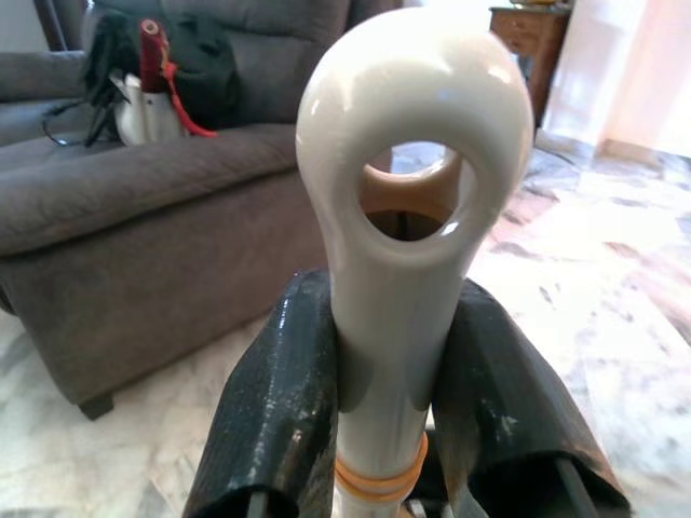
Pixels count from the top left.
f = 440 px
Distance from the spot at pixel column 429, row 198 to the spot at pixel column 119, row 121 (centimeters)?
Somewhere around 117.9 centimeters.

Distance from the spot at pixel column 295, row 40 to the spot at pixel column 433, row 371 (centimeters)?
Somewhere around 94.8 centimeters.

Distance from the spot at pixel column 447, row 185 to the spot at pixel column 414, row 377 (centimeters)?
Somewhere around 3.4 centimeters.

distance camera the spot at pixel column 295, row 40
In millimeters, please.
Estimated at 897 millimeters.

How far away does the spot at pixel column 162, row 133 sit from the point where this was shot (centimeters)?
It's 94.7 centimeters away.

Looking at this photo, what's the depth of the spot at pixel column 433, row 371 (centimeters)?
Approximately 8.0 centimeters.

